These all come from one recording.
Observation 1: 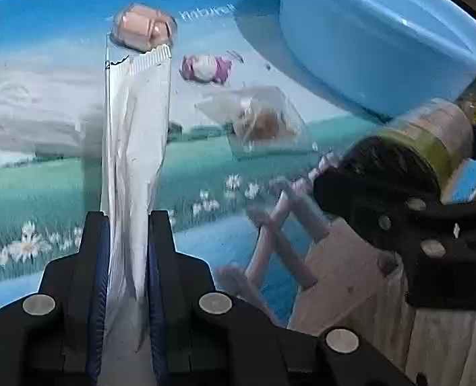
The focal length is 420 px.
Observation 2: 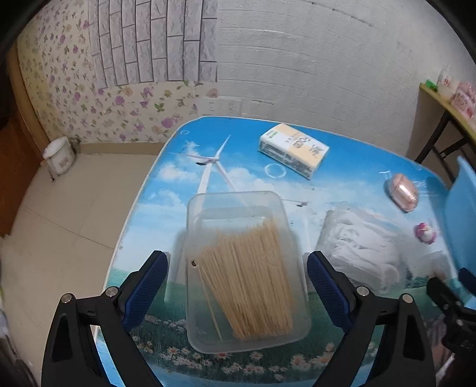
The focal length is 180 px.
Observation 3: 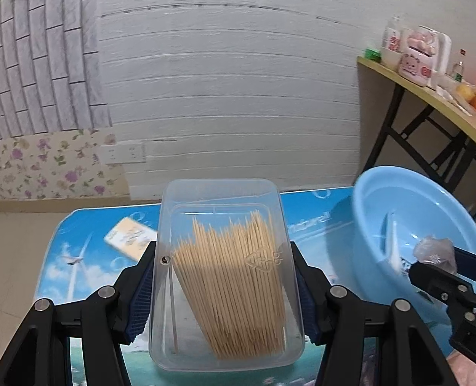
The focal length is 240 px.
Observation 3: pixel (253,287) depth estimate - 4.0in.
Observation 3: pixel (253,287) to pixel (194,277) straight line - 1.1in.
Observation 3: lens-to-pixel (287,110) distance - 31.9in.
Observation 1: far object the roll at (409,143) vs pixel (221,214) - Pixel (221,214).
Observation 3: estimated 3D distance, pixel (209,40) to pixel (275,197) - 25.7in.
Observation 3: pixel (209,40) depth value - 23.5in.
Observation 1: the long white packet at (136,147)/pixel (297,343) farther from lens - The long white packet at (136,147).
